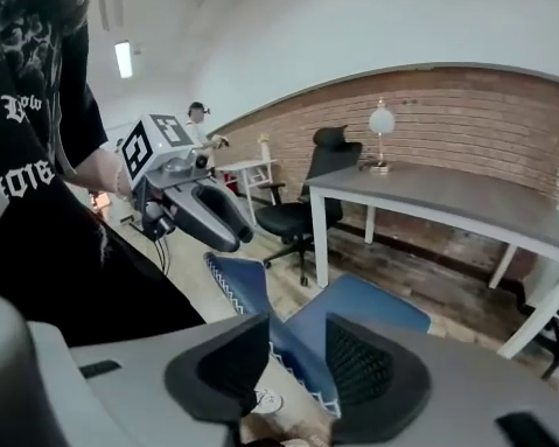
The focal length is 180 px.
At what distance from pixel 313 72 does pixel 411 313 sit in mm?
1744

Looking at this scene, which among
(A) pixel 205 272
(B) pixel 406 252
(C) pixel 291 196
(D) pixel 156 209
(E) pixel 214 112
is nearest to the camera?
(D) pixel 156 209

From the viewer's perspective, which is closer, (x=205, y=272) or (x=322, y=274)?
(x=322, y=274)

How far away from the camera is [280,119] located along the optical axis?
1900mm

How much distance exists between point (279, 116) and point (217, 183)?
2031mm

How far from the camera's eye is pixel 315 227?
0.96 metres

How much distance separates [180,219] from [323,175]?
84.2 cm

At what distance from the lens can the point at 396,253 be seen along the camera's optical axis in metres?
1.29

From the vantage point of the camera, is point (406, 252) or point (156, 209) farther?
point (406, 252)

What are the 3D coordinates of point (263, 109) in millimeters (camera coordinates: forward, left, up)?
(2056, 233, 1482)

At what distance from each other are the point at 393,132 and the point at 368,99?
0.33 meters

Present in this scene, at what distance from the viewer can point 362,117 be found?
1172 millimetres

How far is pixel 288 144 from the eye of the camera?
6.438ft

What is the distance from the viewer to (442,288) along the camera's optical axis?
0.86 m

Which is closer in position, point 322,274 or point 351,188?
point 351,188

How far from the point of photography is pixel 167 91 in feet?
10.39

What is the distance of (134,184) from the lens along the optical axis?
0.567 feet

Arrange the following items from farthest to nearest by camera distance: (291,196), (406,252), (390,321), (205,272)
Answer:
1. (291,196)
2. (205,272)
3. (406,252)
4. (390,321)

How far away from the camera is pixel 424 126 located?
2.782 feet

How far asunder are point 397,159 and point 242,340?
4.754 ft

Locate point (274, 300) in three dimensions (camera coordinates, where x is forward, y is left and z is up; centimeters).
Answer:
(112.1, 3.7, -51.7)

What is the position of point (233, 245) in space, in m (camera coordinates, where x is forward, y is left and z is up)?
(0.191, 0.050, -0.024)

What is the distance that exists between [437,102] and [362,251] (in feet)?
4.14
